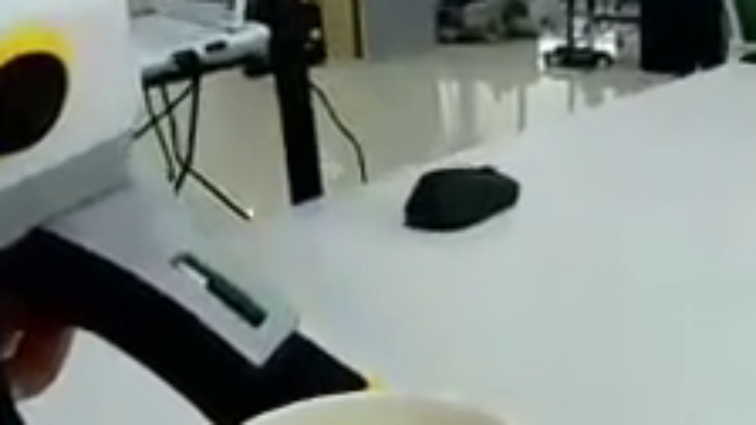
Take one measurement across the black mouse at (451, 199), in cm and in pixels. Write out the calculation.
Physical size ≈ 9.0 cm
Edges: (410, 199), (518, 199)
Apparent size = 518 - 410 = 108 px
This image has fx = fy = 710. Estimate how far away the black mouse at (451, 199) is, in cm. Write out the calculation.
Distance = focal length * physical size / apparent size = 710 * 9.0 / 108 = 59.2 cm
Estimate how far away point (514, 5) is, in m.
5.161
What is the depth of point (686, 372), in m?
0.345
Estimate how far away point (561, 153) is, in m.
0.693
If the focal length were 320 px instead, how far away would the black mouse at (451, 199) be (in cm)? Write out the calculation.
Distance = focal length * physical size / apparent size = 320 * 9.0 / 108 = 26.7 cm
